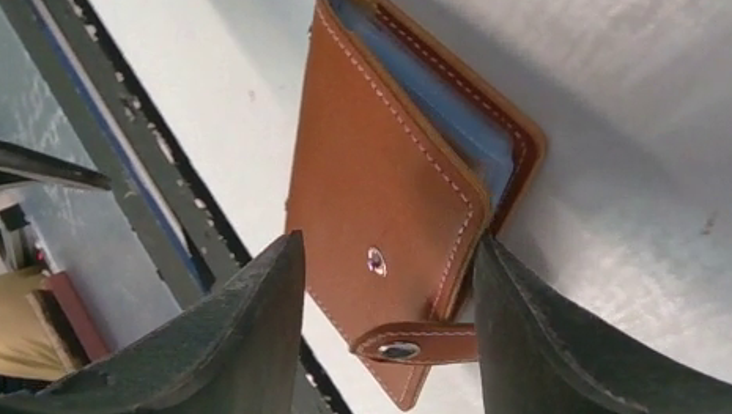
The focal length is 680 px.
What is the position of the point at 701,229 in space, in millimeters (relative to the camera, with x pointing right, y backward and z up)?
(65, -129, -4)

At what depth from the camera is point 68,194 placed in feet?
1.855

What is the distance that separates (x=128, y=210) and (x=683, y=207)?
14.40 inches

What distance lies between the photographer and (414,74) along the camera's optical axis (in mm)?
158

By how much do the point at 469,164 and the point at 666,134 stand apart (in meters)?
0.042

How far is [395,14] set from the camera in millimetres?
164

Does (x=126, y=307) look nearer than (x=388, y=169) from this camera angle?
No

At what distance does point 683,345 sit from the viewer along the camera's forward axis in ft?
0.473

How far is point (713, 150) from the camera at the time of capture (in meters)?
0.119

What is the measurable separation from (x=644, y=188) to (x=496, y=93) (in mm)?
39

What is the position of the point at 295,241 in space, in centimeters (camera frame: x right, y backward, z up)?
(-1.4, -14.2, -0.7)

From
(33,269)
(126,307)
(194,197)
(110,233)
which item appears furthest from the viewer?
(33,269)

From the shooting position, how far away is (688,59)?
0.116 m

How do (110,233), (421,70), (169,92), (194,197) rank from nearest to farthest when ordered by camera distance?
(421,70) → (169,92) → (194,197) → (110,233)

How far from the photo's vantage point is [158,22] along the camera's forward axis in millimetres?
287

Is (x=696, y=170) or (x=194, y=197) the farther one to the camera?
(x=194, y=197)

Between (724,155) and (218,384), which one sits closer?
(218,384)

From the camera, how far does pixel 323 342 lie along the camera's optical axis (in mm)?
295

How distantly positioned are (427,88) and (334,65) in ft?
0.079

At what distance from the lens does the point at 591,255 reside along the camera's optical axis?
0.153 m

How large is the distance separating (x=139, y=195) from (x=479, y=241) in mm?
298

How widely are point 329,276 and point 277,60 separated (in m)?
0.074

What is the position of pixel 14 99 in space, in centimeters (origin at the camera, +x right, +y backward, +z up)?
(-29.3, -57.3, 9.0)
